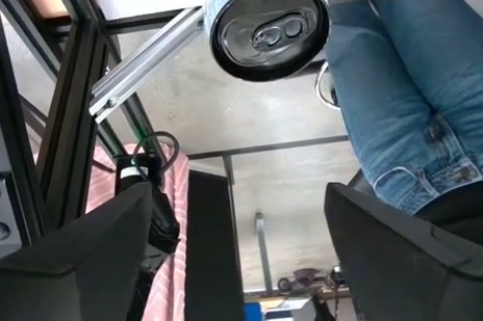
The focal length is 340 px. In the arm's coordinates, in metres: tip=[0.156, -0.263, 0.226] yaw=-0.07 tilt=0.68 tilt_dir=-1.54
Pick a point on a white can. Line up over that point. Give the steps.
White can: pixel (270, 11)
Going straight down, the gripper lands at: (211, 25)
Gap right in the image ≈ 0.026 m
Gap up in the image ≈ 0.006 m
Image right, in the arm's axes = (cos(yaw), sin(yaw)) = (cos(-0.07), sin(-0.07)) = (0.998, -0.070)
Image up, in the arm's axes = (-sin(yaw), cos(yaw)) = (0.070, 0.998)
Move = gap right × image right + gap up × image up = 0.026 × (0.998, -0.070) + 0.006 × (0.070, 0.998) = (0.026, 0.004) m
New position = tip + move = (0.156, -0.263) + (0.026, 0.004) = (0.182, -0.259) m
Length of the move = √(0.026² + 0.004²) = 0.026 m
Lined up before the move (within 0.02 m)? 0.026 ≥ 0.02, so no
